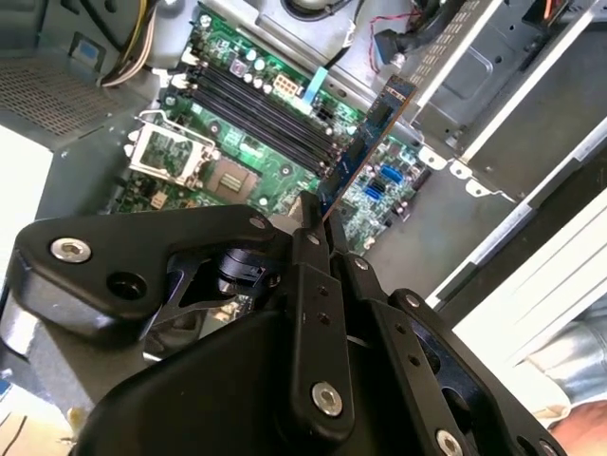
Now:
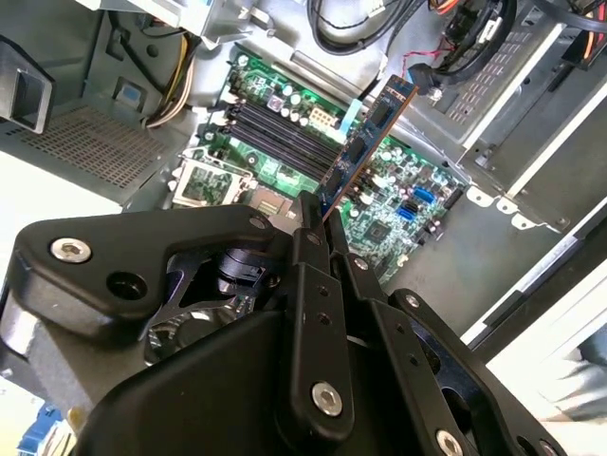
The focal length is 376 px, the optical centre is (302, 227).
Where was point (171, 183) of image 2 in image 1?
[127, 147]
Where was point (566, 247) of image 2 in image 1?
[521, 216]
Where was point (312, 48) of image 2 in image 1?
[279, 13]
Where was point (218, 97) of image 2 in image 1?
[180, 58]
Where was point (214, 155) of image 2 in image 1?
[175, 120]
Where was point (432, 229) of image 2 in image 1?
[399, 210]
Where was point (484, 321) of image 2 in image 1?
[436, 295]
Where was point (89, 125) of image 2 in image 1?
[34, 75]
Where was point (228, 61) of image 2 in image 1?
[190, 21]
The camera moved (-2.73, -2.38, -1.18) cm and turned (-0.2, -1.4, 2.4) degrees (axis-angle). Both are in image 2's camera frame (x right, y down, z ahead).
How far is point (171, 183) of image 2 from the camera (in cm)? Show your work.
Same point in image 1: (127, 147)
Lens distortion: small
Without the rotation = (127, 147) rotated by (0.2, 1.4, -2.4) degrees = (135, 154)
Disparity in x = 135 - 171 = -36 px
Pixels from centre = 135 - 302 = -167 px
Depth = (focal length * move right - pixels from centre * move ahead) / disparity = (376 * (-2.73) - (-167) * (-1.18)) / (-36) = (-1026.48 - 197.06) / (-36) = -1223.54 / (-36) = 34.0 cm
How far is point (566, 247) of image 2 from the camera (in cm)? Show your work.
Same point in image 1: (521, 216)
Lens distortion: small
Without the rotation = (521, 216) rotated by (0.2, 1.4, -2.4) degrees = (533, 205)
Disparity in y = 205 - 247 = -42 px
Pixels from centre = 205 - 227 = -22 px
Depth = (focal length * move down - pixels from centre * move ahead) / disparity = (376 * (-2.38) - (-22) * (-1.18)) / (-42) = (-894.88 - 25.96) / (-42) = -920.84 / (-42) = 21.9 cm
